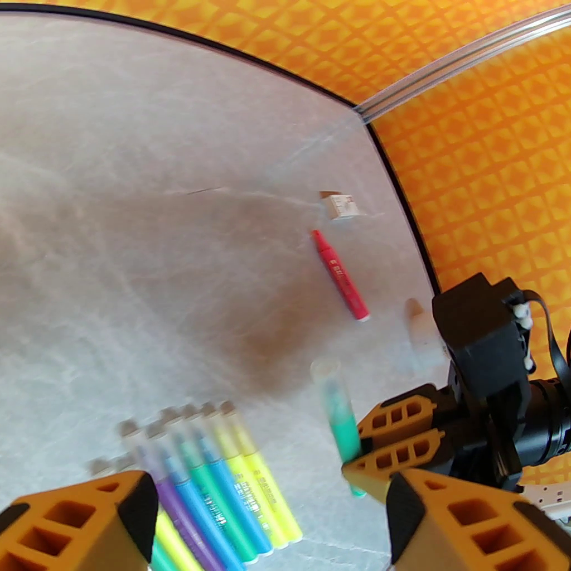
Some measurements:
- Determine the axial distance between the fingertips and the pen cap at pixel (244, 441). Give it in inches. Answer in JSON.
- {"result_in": 5.3}
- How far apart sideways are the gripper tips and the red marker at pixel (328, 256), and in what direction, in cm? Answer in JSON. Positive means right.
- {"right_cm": 9.4}
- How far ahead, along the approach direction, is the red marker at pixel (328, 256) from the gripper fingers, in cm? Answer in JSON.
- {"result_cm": 33.2}
